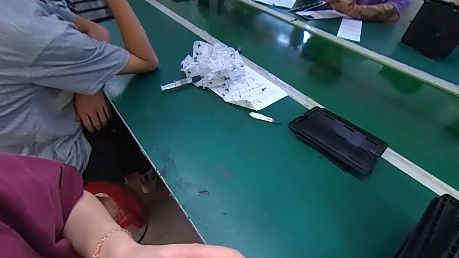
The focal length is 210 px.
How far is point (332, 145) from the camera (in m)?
0.477
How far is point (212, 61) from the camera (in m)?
0.598
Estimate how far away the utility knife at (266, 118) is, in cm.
53.0
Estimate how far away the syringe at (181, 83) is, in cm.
59.3
